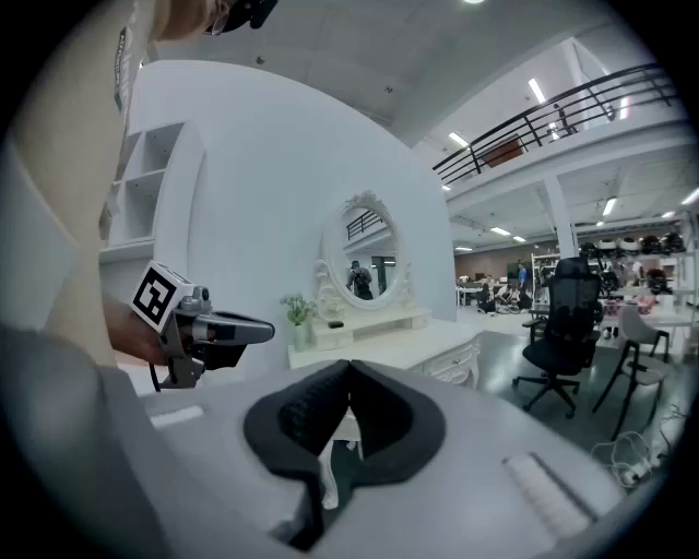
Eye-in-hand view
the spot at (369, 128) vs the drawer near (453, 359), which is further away The spot at (369, 128)
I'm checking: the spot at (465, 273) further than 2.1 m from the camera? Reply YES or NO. YES
